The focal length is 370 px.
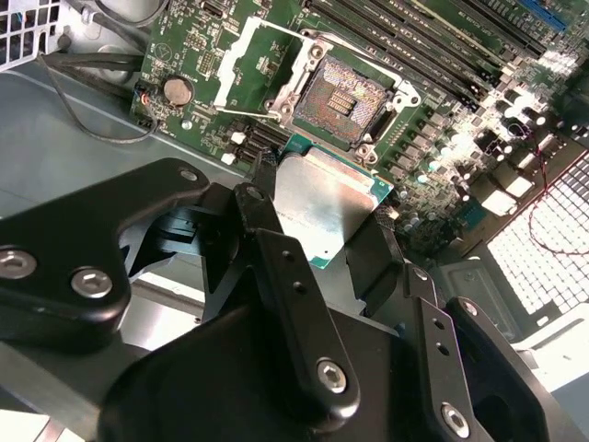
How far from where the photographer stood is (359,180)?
0.470 ft

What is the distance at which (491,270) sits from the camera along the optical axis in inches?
11.47

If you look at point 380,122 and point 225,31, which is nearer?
point 225,31

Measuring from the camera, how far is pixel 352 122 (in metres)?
0.283

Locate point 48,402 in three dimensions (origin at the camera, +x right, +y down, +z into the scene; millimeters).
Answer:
(-39, 29, 58)

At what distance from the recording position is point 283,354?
0.066 metres

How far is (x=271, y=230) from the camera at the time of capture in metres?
0.100

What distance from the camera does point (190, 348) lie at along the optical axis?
65mm

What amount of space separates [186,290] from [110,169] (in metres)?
0.107

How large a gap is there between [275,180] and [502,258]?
0.776 feet

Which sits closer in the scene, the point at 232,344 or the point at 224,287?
the point at 232,344

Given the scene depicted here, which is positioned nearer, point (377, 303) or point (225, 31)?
point (377, 303)

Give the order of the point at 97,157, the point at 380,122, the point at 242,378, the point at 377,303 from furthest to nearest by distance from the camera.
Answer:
the point at 380,122 > the point at 97,157 > the point at 377,303 > the point at 242,378

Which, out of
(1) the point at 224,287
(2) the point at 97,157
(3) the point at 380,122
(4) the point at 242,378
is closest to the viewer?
(4) the point at 242,378

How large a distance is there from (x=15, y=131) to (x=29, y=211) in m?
0.200

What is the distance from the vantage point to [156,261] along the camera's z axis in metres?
0.101

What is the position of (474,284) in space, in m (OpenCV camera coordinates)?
(0.141, 0.051, 0.283)

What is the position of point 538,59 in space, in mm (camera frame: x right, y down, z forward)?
(169, -110, 248)

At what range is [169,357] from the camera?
0.203ft

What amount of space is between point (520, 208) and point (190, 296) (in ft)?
0.855

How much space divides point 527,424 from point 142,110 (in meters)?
0.296

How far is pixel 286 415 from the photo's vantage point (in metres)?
0.061

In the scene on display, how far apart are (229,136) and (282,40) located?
84mm
